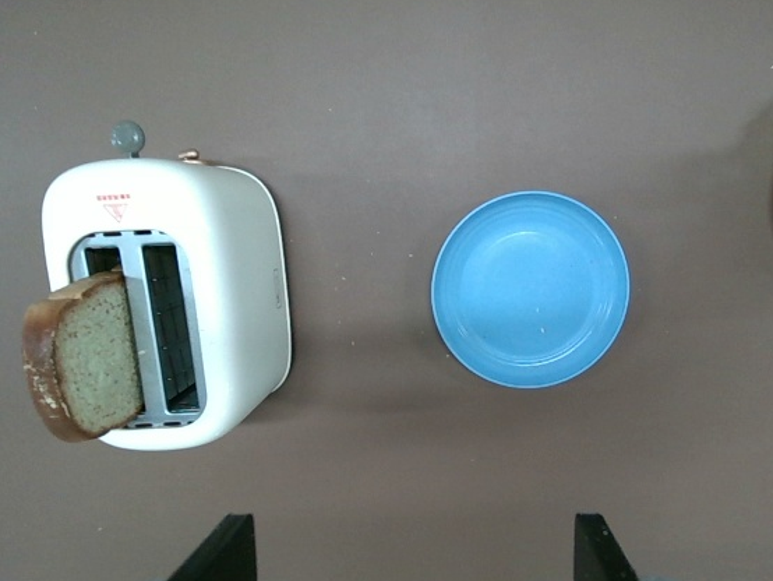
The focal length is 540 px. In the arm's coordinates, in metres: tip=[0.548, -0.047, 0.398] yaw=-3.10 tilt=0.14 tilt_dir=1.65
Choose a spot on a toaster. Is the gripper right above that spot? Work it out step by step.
Toaster: pixel (190, 231)
Spot straight below the gripper: (438, 296)
Error right in the image ≈ -0.175 m
Error up in the image ≈ 0.077 m
Image right, in the arm's axes = (cos(yaw), sin(yaw)) = (cos(-3.10), sin(-3.10)) = (-0.999, -0.042)
Image up, in the arm's axes = (-sin(yaw), cos(yaw)) = (0.042, -0.999)
Move = error right · image right + error up · image up = -0.175 · (-0.999, -0.042) + 0.077 · (0.042, -0.999) = (0.178, -0.070) m
New position = tip + move = (0.548, -0.047) + (0.178, -0.070) = (0.726, -0.117) m
Distance to move = √(0.178² + (-0.070)²) = 0.191 m
Lined up (within 0.02 m)? 0.191 ≥ 0.02, so no
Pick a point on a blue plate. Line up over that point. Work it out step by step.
Blue plate: pixel (532, 273)
Spot straight below the gripper: (438, 296)
Error right in the image ≈ 0.095 m
Error up in the image ≈ 0.020 m
Image right, in the arm's axes = (cos(yaw), sin(yaw)) = (cos(-3.10), sin(-3.10)) = (-0.999, -0.042)
Image up, in the arm's axes = (-sin(yaw), cos(yaw)) = (0.042, -0.999)
Move = error right · image right + error up · image up = 0.095 · (-0.999, -0.042) + 0.020 · (0.042, -0.999) = (-0.094, -0.024) m
New position = tip + move = (0.548, -0.047) + (-0.094, -0.024) = (0.454, -0.071) m
Distance to move = √((-0.094)² + (-0.024)²) = 0.097 m
Lined up already (within 0.02 m)? 0.097 ≥ 0.02, so no
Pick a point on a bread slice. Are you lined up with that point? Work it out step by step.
Bread slice: pixel (78, 349)
Spot straight below the gripper: (438, 296)
Error right in the image ≈ -0.233 m
Error up in the image ≈ 0.005 m (as if seen from straight overhead; perspective puts the point's pixel below the landing spot)
Image right, in the arm's axes = (cos(yaw), sin(yaw)) = (cos(-3.10), sin(-3.10)) = (-0.999, -0.042)
Image up, in the arm's axes = (-sin(yaw), cos(yaw)) = (0.042, -0.999)
Move = error right · image right + error up · image up = -0.233 · (-0.999, -0.042) + 0.005 · (0.042, -0.999) = (0.233, 0.005) m
New position = tip + move = (0.548, -0.047) + (0.233, 0.005) = (0.781, -0.042) m
Distance to move = √(0.233² + 0.005²) = 0.233 m
Lined up (within 0.02 m)? 0.233 ≥ 0.02, so no
